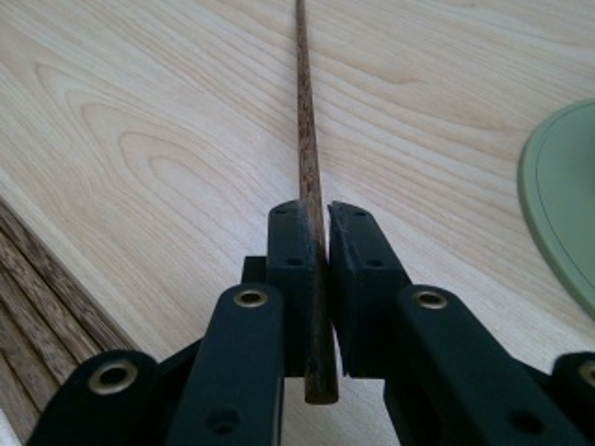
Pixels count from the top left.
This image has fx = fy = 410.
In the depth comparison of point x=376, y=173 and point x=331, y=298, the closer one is point x=331, y=298.
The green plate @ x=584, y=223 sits 0.155 m from the camera.
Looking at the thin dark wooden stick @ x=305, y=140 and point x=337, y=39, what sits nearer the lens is the thin dark wooden stick @ x=305, y=140.
